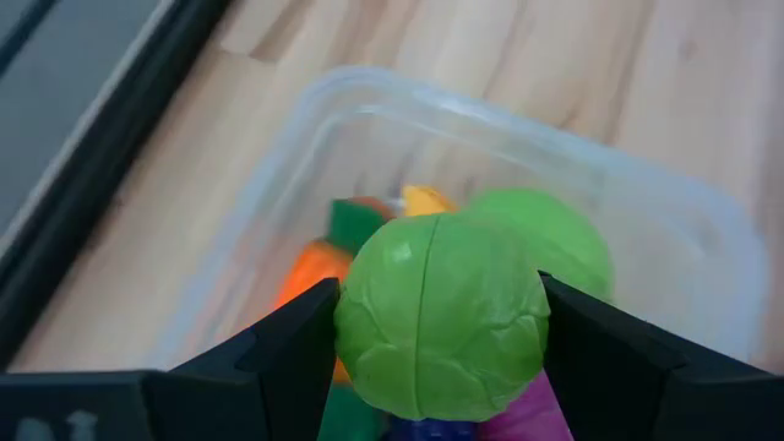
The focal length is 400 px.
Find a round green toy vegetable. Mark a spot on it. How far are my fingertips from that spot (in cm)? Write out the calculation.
Where the fingertips would meet: at (432, 293), depth ≈ 11.0 cm
Round green toy vegetable: at (442, 311), depth ≈ 7.8 cm
Ahead = object depth - fingertip depth = 7.8 - 11.0 = -3.2 cm
Right of the fingertips ≈ -0.1 cm
Down from the fingertips ≈ -0.2 cm
Total distance = √(ahead² + right² + down²) = √((-3.2)² + (-0.1)² + (-0.2)²) = 3.2 cm
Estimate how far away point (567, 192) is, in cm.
20.6
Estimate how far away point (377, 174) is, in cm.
21.5
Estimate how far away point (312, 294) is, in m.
0.093
